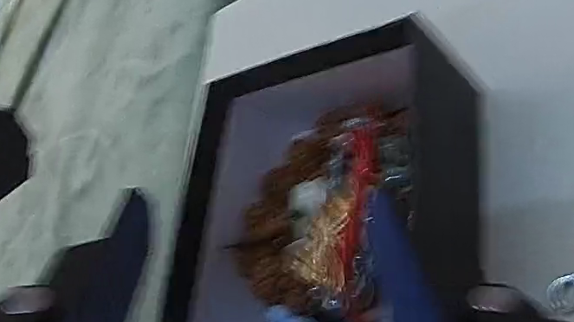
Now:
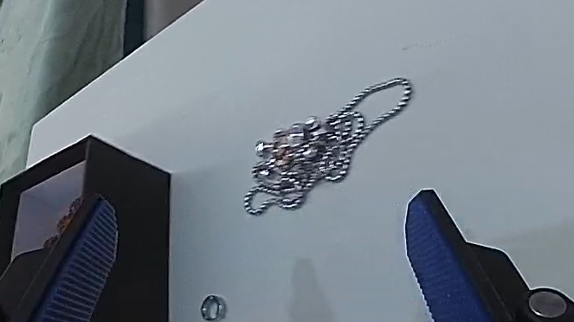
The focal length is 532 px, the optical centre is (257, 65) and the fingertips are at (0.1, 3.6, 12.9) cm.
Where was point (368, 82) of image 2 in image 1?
out of view
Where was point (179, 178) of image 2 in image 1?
[498, 97]
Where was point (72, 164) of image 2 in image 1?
[348, 60]
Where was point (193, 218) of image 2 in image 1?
[529, 157]
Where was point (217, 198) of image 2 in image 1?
out of view
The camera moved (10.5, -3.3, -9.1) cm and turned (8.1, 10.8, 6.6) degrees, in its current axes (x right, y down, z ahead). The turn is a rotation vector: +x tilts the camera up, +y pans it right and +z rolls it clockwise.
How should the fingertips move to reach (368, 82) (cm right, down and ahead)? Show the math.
In image 1: out of view, so can't triangulate
Depth ~ 24.4 cm
Right of the camera = (x - centre x) * depth / focal length = (368 - 257) * 24.4 / 532 = 5.1 cm
Down from the camera = (y - centre y) * depth / focal length = (82 - 65) * 24.4 / 532 = 0.8 cm
From the fingertips = (right, down, depth) - fingertips = (5.1, 0.8, 24.4) - (0.1, 3.6, 12.9) = (5.0, -2.8, 11.5) cm
Between the fingers? no
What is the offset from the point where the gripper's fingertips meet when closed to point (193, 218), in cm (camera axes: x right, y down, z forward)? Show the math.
In image 1: (529, 157)
Lens distortion: too large to triangulate
Depth ~ 27.6 cm
Right of the camera ~ -3.4 cm
Down from the camera ~ 8.2 cm
From the fingertips = (right, down, depth) - fingertips = (-3.4, 8.2, 27.6) - (0.1, 3.6, 12.9) = (-3.5, 4.6, 14.7) cm
Between the fingers? no
